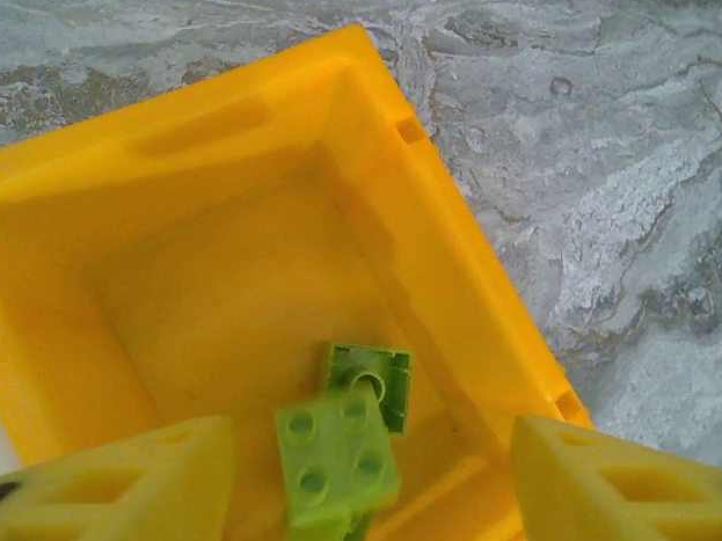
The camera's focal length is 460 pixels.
- So how far away from us is pixel column 517, row 474 in this picture? Give it in cm. Just the number.
= 8.9
- Depth check: which is nearer the camera, pixel column 593, row 406 or pixel column 488, row 389?
= pixel column 488, row 389
- Taking depth into account, what's the distance between pixel column 517, row 474 and pixel column 52, row 58? Give it in cm. Just the number.
= 22.0
